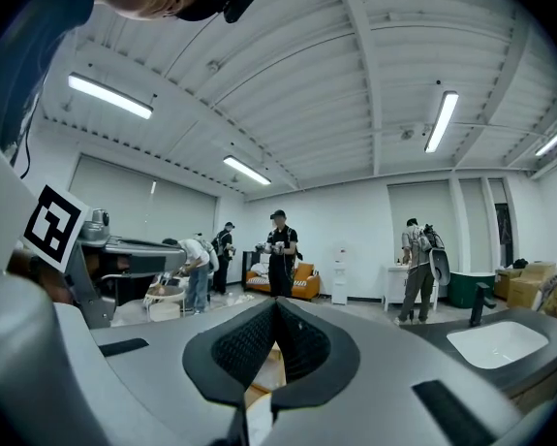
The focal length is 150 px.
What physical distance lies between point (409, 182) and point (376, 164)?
40.64 inches

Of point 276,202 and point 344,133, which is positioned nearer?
point 344,133

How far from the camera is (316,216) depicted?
11.553ft

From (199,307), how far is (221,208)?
2710 millimetres

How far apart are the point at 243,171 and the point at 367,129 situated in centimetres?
217.2

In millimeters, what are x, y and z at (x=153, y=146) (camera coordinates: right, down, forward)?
(-2397, -1494, 2139)

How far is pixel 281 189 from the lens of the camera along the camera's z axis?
13.155 feet

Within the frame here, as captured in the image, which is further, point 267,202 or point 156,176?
point 267,202

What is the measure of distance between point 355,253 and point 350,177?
5.473 feet

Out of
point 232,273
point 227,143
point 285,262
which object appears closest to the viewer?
point 285,262

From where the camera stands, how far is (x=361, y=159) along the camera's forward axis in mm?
2603

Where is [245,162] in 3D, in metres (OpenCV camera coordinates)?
(-0.682, -1.268, 2.906)

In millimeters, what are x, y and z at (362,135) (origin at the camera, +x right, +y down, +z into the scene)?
(1303, -1367, 1917)

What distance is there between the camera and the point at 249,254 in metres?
3.79

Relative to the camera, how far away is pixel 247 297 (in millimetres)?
1338

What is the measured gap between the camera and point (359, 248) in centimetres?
285.8

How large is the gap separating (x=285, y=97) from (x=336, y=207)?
2496 mm

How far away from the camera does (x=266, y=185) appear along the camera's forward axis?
13.504 ft

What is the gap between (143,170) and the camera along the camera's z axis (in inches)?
91.40

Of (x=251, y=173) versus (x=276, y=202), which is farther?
(x=276, y=202)

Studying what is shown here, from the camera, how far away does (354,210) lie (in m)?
3.06

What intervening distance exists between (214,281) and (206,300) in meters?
1.02

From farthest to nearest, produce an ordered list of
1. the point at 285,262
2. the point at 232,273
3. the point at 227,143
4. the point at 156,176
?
the point at 232,273 → the point at 156,176 → the point at 227,143 → the point at 285,262
